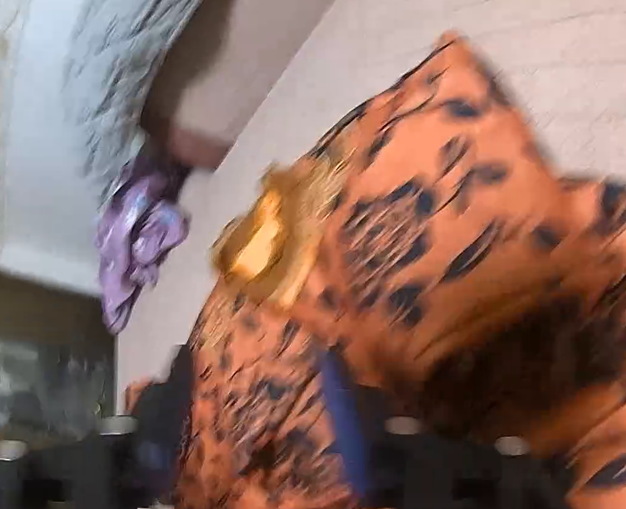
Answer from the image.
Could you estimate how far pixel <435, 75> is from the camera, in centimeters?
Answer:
20.2 cm.
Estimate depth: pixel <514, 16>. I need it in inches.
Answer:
7.2 in.
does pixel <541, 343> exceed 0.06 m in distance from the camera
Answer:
Yes
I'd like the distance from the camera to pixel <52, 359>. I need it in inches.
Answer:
The camera is 39.9 in from pixel <52, 359>.
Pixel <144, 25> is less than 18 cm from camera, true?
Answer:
No
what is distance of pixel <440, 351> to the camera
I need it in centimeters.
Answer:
About 15.6 cm from the camera.
